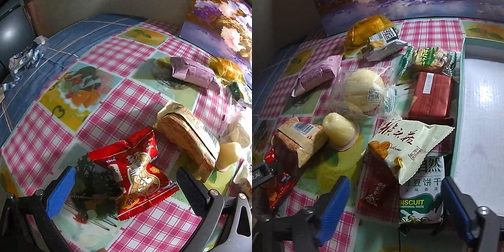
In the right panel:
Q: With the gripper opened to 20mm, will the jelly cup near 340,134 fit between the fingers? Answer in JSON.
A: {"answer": false}
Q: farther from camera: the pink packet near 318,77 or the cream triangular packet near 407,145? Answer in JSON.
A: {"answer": "pink packet"}
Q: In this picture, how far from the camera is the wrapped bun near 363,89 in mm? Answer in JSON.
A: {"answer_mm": 184}
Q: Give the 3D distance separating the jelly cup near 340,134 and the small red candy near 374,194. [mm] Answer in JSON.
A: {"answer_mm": 83}
